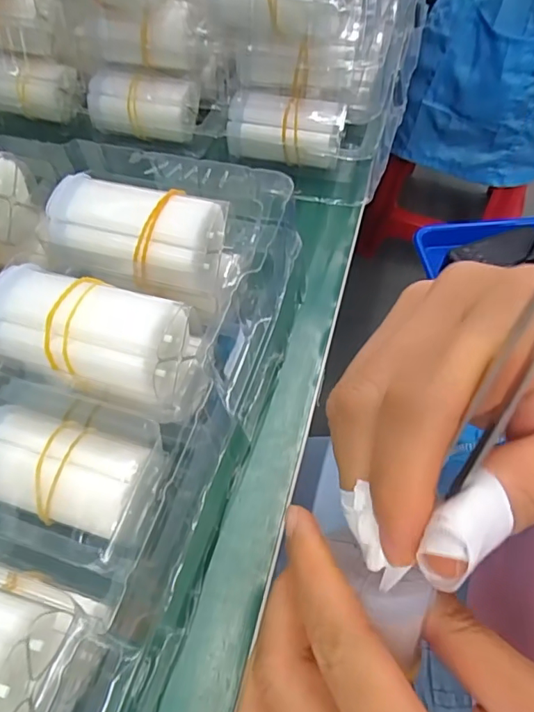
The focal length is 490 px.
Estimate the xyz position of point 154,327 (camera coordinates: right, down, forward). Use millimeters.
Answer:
(-36, -8, 155)

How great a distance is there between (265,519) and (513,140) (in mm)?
1010

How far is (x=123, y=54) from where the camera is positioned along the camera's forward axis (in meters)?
0.31

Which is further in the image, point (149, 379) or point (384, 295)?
point (384, 295)

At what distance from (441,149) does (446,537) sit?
1.05m

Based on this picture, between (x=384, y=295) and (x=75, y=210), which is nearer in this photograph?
(x=75, y=210)

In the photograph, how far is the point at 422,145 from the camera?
3.332 feet

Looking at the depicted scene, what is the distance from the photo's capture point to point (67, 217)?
0.20m

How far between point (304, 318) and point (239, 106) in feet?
0.46

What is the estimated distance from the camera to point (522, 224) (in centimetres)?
68.7

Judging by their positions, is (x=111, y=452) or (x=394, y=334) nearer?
(x=394, y=334)

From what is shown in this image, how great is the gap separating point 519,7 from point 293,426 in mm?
921

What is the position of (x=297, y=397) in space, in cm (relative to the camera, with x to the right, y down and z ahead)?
(1.4, 2.0, 22.7)

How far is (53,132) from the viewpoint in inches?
13.67

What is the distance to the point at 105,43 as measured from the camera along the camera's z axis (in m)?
0.30

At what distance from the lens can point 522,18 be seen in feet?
2.73

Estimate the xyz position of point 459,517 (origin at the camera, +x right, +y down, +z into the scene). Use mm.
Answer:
(43, 36, 111)

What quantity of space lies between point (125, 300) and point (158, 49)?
0.22m

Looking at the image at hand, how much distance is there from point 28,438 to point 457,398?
0.473 feet

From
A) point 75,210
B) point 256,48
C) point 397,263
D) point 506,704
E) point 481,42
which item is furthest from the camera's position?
point 397,263

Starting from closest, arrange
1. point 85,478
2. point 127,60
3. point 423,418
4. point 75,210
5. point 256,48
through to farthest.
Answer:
point 423,418, point 85,478, point 75,210, point 256,48, point 127,60

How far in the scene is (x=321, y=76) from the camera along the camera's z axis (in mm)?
293

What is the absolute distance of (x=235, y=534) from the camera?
19.0cm
